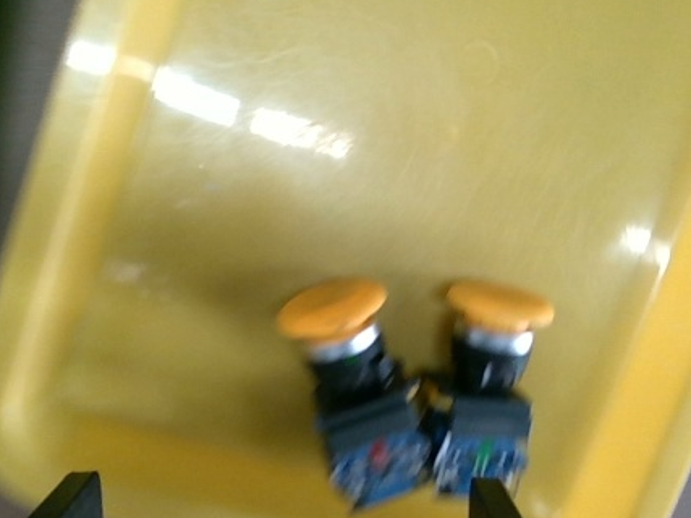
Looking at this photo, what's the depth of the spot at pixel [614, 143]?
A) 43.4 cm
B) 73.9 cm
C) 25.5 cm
C
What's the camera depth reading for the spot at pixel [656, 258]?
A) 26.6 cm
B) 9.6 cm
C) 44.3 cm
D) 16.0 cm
A
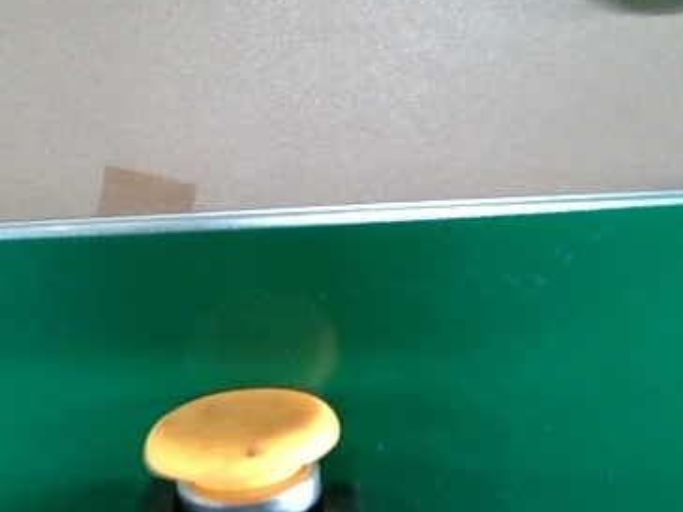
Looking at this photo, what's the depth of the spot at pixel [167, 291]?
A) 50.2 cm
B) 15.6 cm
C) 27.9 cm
B
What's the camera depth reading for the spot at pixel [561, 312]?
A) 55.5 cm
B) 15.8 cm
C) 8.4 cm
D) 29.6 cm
B
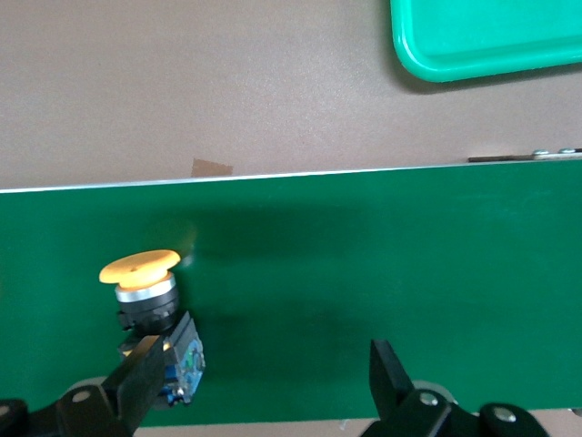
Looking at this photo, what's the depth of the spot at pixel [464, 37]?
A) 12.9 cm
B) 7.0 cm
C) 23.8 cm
C
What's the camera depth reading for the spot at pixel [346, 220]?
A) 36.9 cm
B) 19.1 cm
B
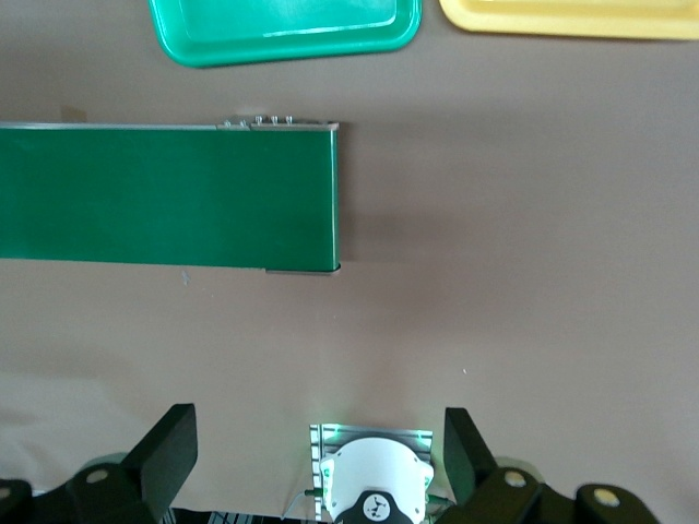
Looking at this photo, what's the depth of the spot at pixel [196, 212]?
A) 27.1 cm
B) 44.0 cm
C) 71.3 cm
B
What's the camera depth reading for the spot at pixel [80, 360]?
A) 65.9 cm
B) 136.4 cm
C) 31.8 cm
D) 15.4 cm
A
